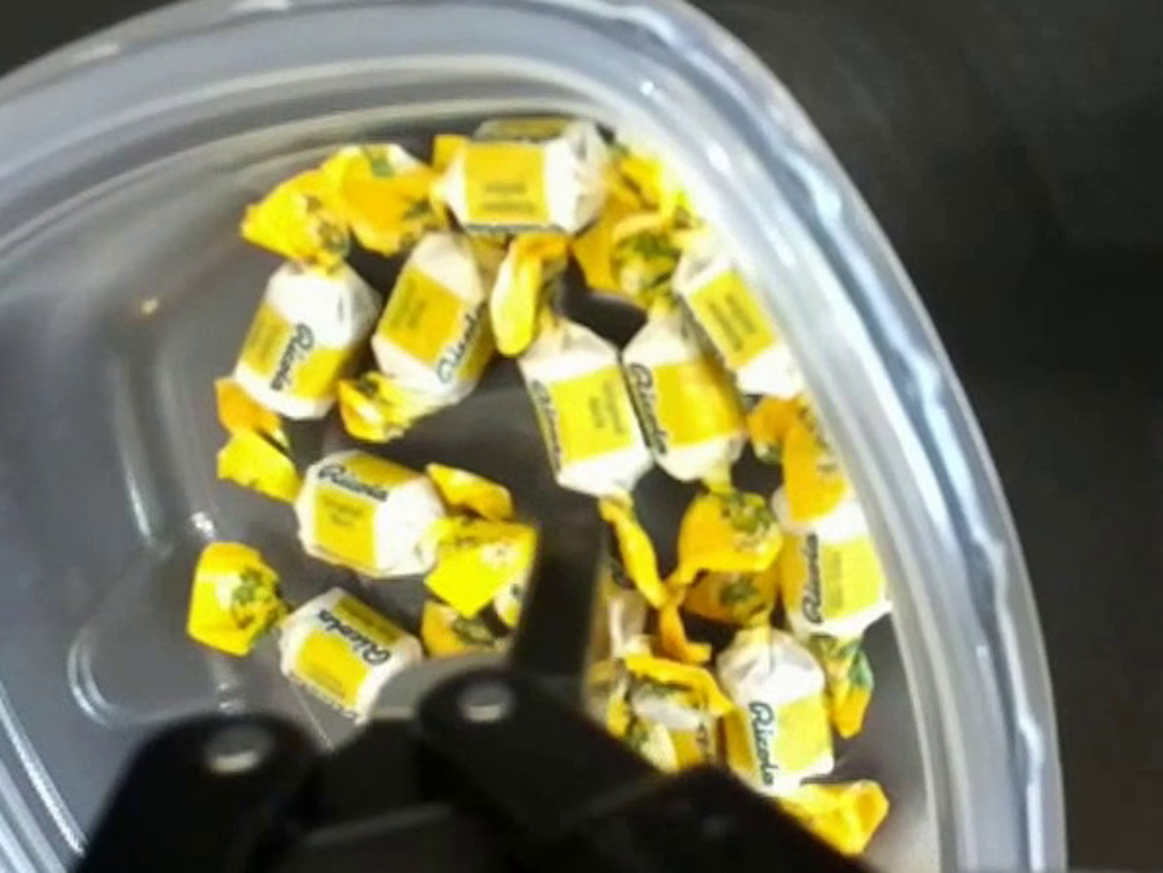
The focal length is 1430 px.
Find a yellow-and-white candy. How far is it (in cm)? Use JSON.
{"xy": [522, 183], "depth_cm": 20.5}
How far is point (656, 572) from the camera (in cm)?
22.5
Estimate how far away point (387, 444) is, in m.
0.24
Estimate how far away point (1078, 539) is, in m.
0.22
